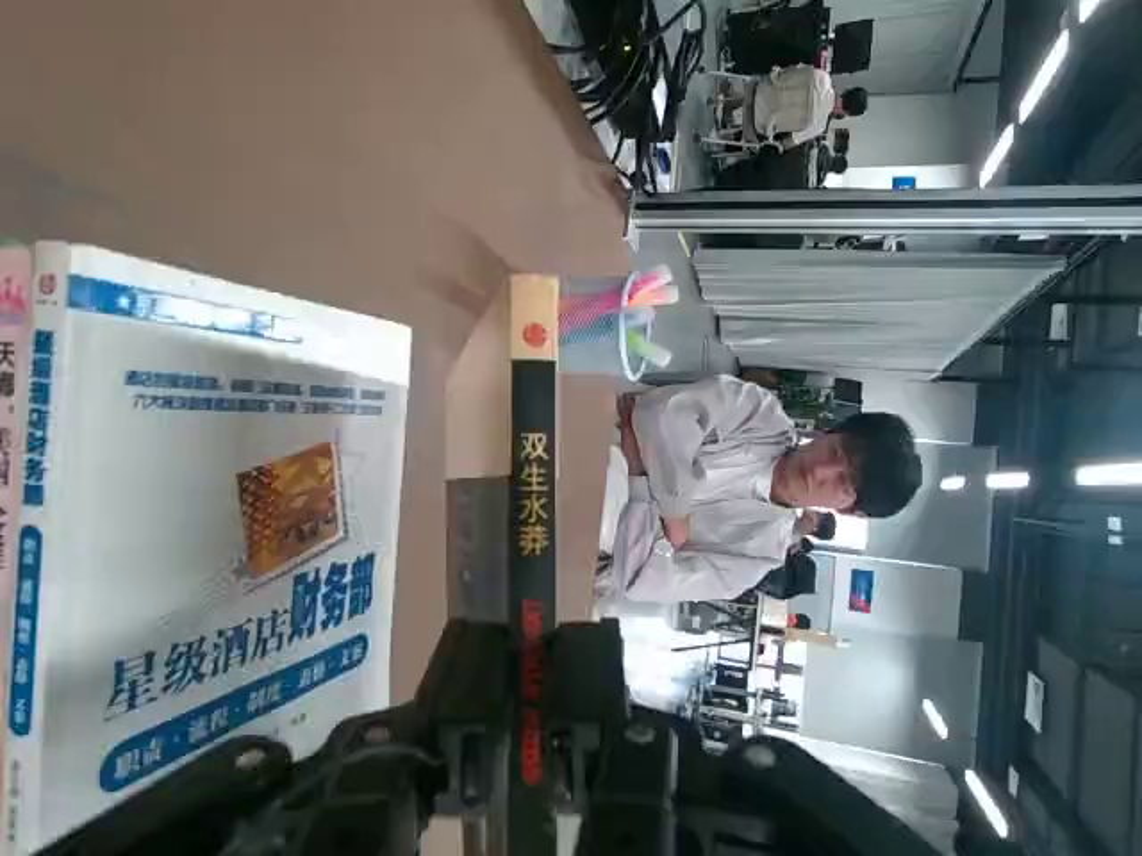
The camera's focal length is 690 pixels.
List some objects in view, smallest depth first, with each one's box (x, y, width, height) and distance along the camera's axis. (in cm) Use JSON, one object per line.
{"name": "white book", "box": [4, 243, 406, 611], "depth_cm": 23.7}
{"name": "pen holder", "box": [559, 273, 110, 110], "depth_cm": 53.9}
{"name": "black cable bundle", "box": [548, 0, 159, 194], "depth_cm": 68.6}
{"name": "white office chair", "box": [698, 71, 84, 88], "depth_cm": 491.4}
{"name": "black monitor", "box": [830, 20, 44, 55], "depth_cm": 510.6}
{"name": "white curtain", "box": [694, 250, 369, 126], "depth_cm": 534.9}
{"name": "white curtain", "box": [828, 0, 150, 95], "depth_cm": 535.4}

